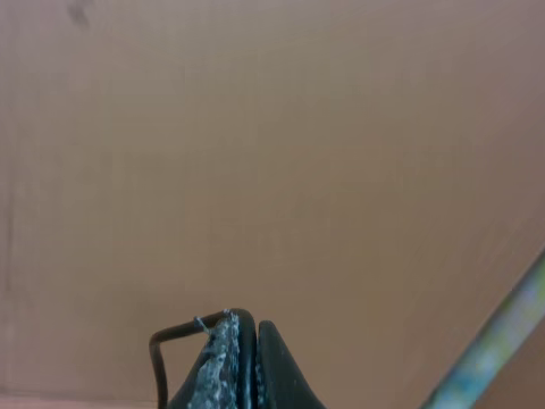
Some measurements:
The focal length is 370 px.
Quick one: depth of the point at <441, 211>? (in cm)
Maybe 48.3 centimeters.
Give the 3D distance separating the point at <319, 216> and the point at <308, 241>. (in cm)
They're about 3.8 centimeters apart.
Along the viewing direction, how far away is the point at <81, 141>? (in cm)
The depth is 37.6 centimeters.
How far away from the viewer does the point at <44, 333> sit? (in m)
0.476 meters or so.
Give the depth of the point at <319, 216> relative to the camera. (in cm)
It's roughly 46.0 centimeters from the lens.
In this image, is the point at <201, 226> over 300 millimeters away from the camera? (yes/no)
yes
